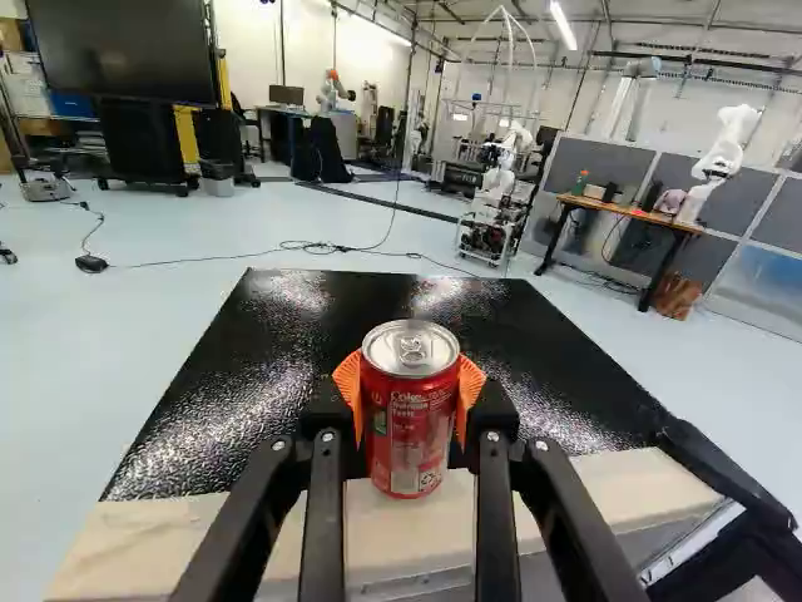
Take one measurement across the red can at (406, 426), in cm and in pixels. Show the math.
Actual size ≈ 11.3 cm
Edges: (403, 497), (411, 320)
Size in pixels = √((411 − 403)² + (497 − 320)²) = 177 px
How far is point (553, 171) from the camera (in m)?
3.039
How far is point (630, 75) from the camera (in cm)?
251.1
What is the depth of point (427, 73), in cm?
699.8
